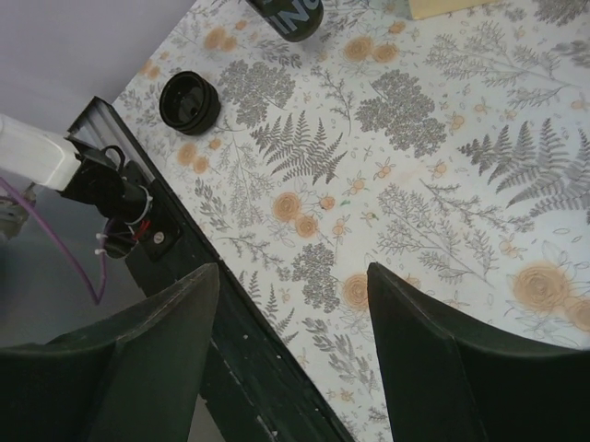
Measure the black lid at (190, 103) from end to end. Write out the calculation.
True size ≈ 9.4 cm
Edge pixels: (163, 90), (217, 117)
Size in the image = √((217 − 163)² + (117 − 90)²) = 60 px
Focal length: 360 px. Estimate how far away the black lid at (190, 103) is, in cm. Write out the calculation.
Depth = focal length × true size ÷ size in the image = 360 × 9.4 ÷ 60 = 56.4 cm
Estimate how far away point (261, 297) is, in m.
0.456
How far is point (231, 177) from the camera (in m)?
0.529
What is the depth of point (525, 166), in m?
0.364
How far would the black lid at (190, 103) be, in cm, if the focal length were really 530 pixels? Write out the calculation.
Depth = focal length × true size ÷ size in the image = 530 × 9.4 ÷ 60 = 83.0 cm
